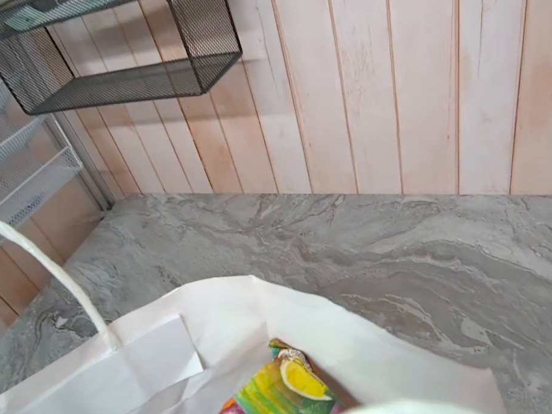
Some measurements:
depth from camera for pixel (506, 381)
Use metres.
approx. 0.391 m
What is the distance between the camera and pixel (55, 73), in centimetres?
approx. 65.6 cm
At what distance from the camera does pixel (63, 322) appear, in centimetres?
approx. 62.8 cm
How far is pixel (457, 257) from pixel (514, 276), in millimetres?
approx. 64 mm
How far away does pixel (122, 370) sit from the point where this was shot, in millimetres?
approx. 207 mm
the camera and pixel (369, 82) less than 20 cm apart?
nope
